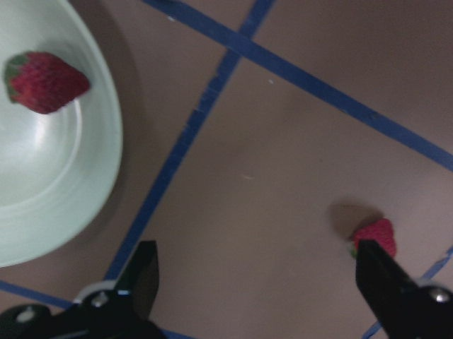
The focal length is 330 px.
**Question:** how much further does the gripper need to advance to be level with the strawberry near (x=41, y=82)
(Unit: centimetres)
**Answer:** 1.8 centimetres

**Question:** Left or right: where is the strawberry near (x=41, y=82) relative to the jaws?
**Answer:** left

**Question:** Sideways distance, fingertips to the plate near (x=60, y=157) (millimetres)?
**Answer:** 119 millimetres left

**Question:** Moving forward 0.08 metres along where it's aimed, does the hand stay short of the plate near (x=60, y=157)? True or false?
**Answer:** false

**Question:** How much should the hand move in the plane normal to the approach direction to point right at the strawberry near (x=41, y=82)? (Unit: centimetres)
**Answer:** 10.6 centimetres left, 7.9 centimetres up

